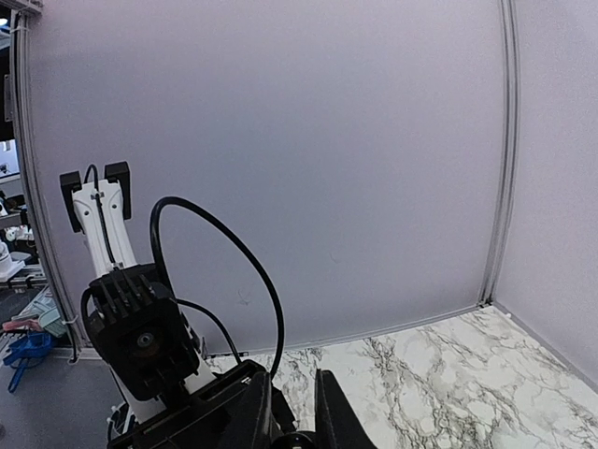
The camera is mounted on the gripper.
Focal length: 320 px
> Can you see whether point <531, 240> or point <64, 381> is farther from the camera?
Comparing point <64, 381> and point <531, 240>, the more distant object is point <531, 240>.
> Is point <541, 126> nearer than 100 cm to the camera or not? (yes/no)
yes
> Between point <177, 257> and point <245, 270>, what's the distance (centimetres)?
Measured in 3D, the distance from point <177, 257> to point <245, 270> is 13.4 cm.
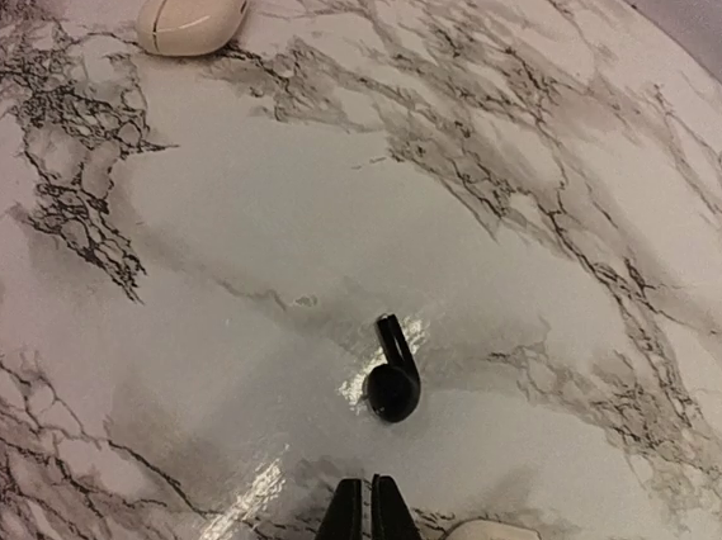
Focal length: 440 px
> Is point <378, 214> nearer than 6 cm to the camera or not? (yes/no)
no
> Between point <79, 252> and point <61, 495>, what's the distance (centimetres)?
Measured in 3D, the distance from point <79, 252> to point <61, 495> is 8.2 cm.
